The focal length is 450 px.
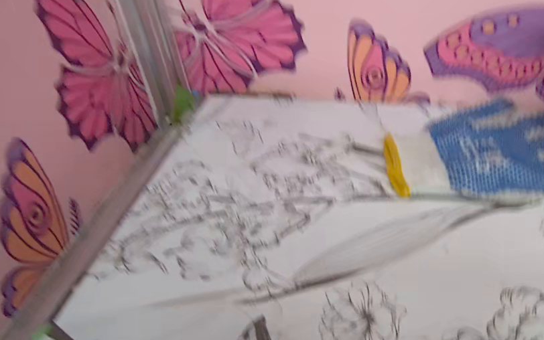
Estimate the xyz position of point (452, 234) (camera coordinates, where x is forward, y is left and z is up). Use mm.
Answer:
(324, -139, -47)

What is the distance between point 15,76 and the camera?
393 millimetres

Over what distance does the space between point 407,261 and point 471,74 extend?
0.784 feet

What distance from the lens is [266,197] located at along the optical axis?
1.290 feet

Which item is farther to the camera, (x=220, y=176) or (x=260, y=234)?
(x=220, y=176)

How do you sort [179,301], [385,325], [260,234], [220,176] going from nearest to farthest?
[385,325] < [179,301] < [260,234] < [220,176]

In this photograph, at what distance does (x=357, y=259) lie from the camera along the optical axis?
326mm

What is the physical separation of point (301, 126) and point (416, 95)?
13.6 centimetres

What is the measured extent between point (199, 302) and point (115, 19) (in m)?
0.297

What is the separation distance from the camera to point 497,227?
319 mm

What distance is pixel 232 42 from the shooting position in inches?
20.65

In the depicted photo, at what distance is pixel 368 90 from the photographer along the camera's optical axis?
50.0 cm

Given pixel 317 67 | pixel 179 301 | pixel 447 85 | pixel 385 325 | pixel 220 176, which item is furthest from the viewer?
pixel 317 67

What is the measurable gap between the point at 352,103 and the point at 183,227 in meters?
0.212

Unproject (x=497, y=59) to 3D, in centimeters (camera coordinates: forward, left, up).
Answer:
(43.4, -23.6, 11.0)

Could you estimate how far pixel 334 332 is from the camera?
286mm

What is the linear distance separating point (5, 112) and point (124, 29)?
157 millimetres

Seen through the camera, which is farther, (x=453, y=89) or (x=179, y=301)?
(x=453, y=89)

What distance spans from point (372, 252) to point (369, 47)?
23.4 centimetres

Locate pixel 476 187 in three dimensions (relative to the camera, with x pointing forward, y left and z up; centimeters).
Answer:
(34.5, -16.9, -1.3)

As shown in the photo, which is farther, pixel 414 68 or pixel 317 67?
pixel 317 67

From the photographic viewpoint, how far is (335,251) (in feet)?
1.096

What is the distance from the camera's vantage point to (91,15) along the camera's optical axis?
462mm
